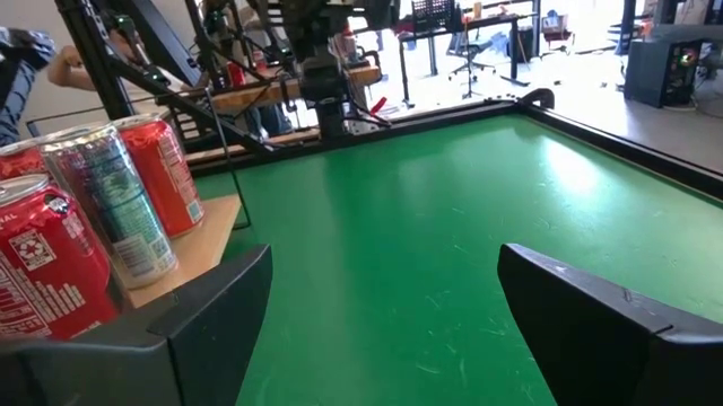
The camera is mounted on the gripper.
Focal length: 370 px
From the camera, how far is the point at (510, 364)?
~23.5 cm.
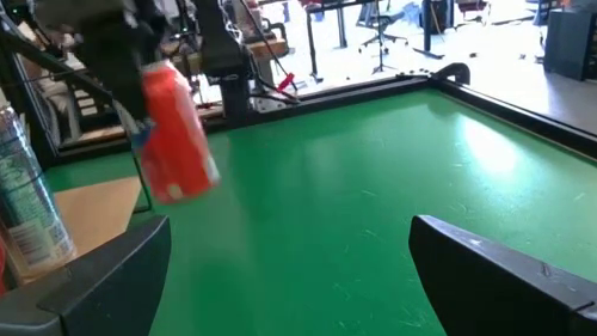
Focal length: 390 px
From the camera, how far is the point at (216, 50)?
~59.3 cm.
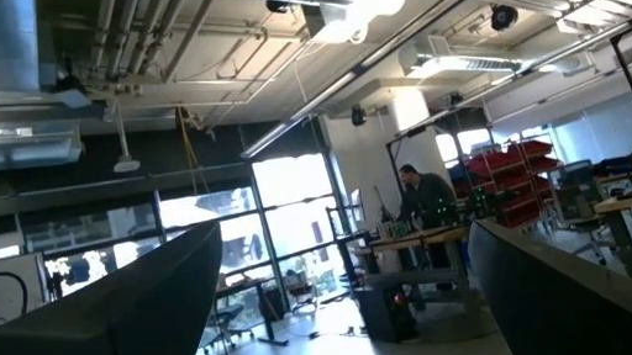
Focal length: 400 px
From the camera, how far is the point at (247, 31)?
~342.5 cm.
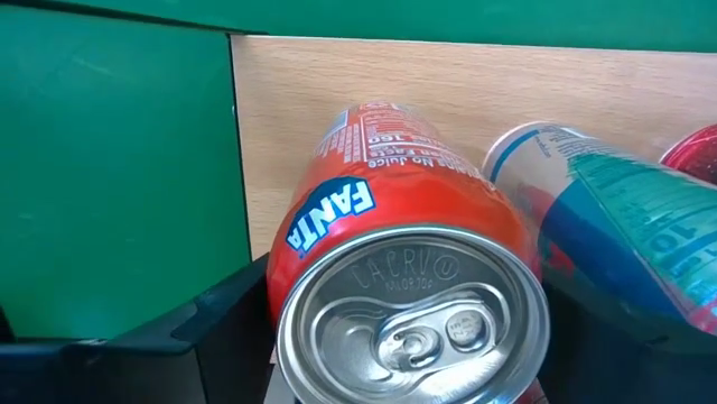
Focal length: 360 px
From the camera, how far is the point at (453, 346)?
~7.8 cm.
